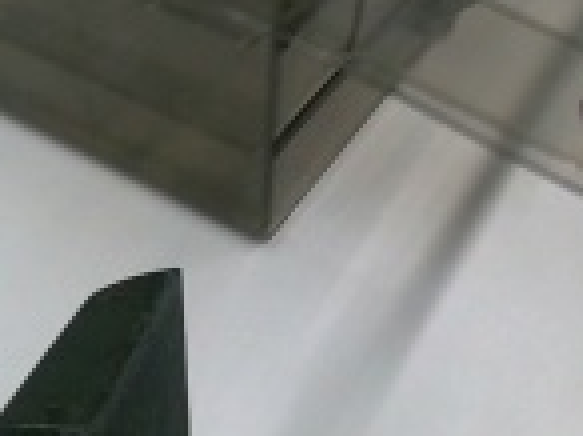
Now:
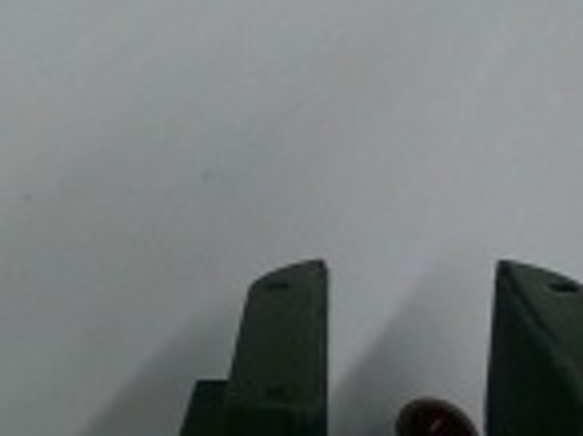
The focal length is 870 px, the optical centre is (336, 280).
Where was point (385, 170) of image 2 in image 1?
out of view
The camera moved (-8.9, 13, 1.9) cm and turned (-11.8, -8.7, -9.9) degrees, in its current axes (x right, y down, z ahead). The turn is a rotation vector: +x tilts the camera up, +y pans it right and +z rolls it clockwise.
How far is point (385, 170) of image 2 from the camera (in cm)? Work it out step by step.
In image 1: out of view, so can't triangulate
Depth ≈ 13.9 cm
